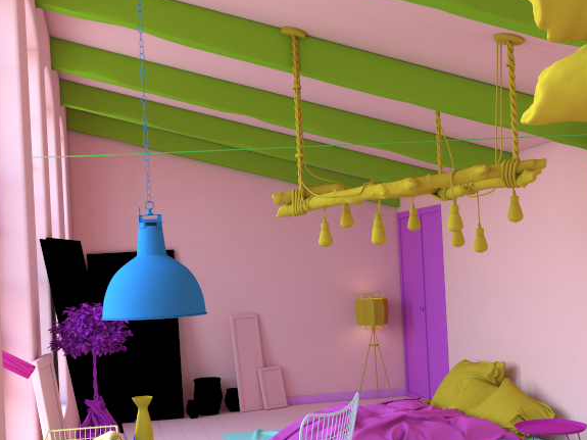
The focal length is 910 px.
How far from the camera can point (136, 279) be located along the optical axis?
14.1 feet

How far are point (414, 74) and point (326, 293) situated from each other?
6011mm

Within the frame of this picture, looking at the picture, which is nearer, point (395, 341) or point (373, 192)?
point (373, 192)

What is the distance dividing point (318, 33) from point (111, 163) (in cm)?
599

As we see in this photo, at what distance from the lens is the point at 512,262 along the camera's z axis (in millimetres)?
9271

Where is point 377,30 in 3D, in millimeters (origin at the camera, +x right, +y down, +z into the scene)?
(577, -1309, 6337)

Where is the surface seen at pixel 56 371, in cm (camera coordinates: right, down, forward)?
(-180, 115, 678)

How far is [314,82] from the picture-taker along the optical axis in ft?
26.4

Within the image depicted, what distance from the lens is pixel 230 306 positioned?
1224 centimetres

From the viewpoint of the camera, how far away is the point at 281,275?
1241cm

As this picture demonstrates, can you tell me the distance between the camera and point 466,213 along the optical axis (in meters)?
10.4

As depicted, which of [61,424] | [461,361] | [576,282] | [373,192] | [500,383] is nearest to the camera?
[61,424]

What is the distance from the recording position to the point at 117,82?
27.7 ft

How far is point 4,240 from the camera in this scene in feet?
15.8

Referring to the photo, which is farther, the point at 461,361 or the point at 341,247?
the point at 341,247

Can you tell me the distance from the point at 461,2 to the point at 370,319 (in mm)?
7686

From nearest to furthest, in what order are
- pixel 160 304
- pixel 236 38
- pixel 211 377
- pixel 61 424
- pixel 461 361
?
1. pixel 160 304
2. pixel 61 424
3. pixel 236 38
4. pixel 461 361
5. pixel 211 377

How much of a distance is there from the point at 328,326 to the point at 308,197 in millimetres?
6062

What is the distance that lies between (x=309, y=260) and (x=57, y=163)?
4.70 metres

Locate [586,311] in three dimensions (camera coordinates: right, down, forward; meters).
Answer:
(2.54, 0.80, 7.90)

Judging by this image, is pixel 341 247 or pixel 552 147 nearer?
pixel 552 147

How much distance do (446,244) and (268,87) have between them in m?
3.58

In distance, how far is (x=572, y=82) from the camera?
44.7 inches
